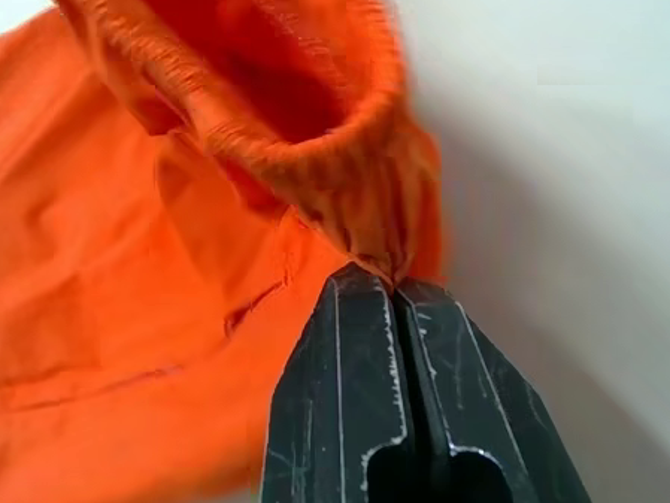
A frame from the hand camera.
### Okay, the surface at (32,139) versus the surface at (41,387): which one's closer to the camera?
the surface at (41,387)

### Okay, the surface at (470,378) versus the surface at (160,499): which one's closer to the camera?
the surface at (470,378)

### Okay, the surface at (94,109) versus the surface at (593,385): which one's closer to the camera?
the surface at (593,385)

### The surface at (405,291) — depth? [inches]
~3.0 inches

### Q: distance between the surface at (32,139) and the surface at (405,291)? [inches]
~9.1 inches

